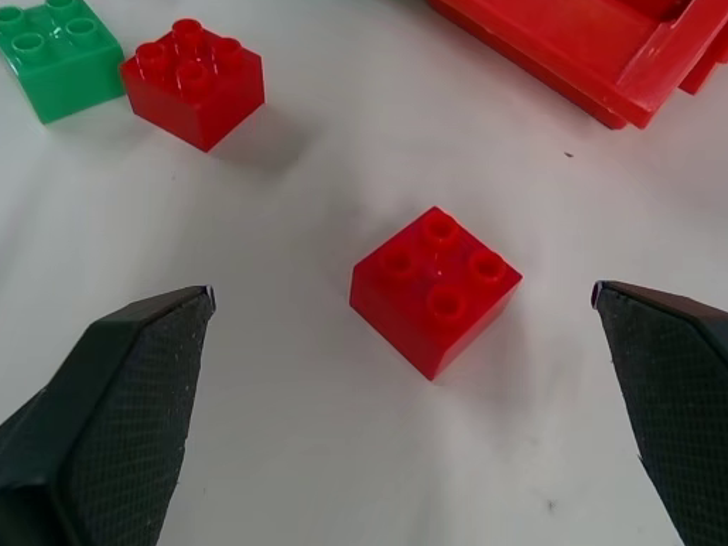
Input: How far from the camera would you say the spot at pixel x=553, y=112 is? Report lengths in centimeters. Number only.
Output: 23
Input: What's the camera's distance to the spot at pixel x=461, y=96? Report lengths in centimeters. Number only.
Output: 23
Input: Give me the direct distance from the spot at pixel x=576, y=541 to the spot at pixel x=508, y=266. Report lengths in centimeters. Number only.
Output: 7
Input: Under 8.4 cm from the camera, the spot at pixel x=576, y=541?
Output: No
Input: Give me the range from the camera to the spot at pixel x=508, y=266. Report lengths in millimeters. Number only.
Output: 153
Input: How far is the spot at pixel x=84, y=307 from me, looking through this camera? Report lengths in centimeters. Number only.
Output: 16
